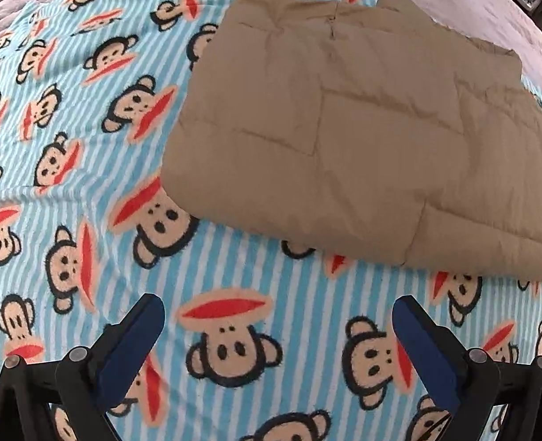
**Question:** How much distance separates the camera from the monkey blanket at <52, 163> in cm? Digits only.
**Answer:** 21.4

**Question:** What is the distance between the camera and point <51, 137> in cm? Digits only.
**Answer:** 22.1

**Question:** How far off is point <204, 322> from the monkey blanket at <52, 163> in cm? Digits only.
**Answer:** 22.6

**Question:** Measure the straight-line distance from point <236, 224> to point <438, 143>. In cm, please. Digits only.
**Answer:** 16.7

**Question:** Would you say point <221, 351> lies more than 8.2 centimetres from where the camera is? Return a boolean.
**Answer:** True

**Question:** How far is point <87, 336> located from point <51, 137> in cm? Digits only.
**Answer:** 21.4

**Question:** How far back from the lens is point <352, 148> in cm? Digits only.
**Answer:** 18.5

